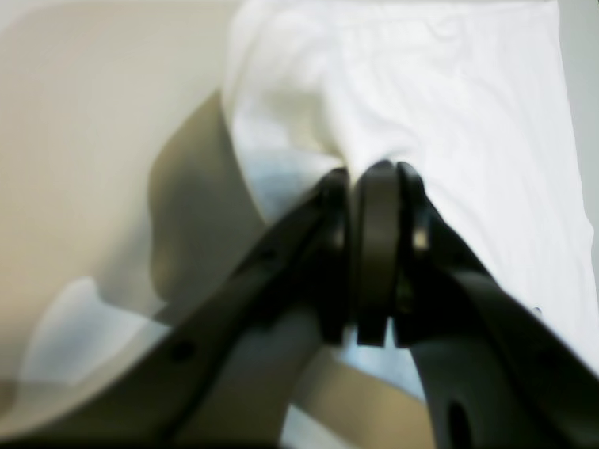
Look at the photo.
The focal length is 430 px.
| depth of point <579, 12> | 36.1 cm |
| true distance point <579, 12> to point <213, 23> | 36.1 cm |
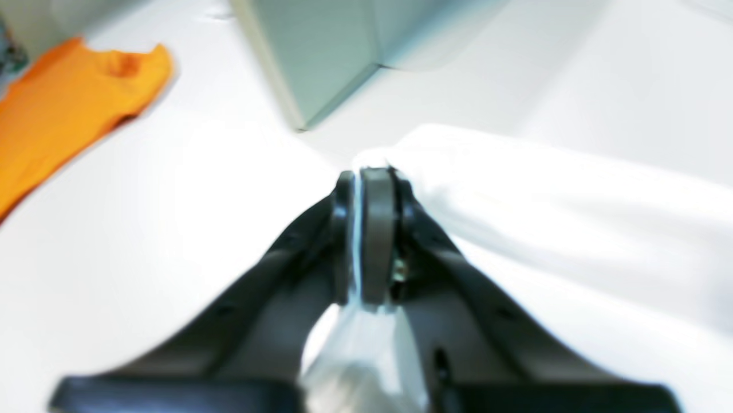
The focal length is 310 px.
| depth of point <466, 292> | 6.8 cm |
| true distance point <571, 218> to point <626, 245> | 2.7 cm |
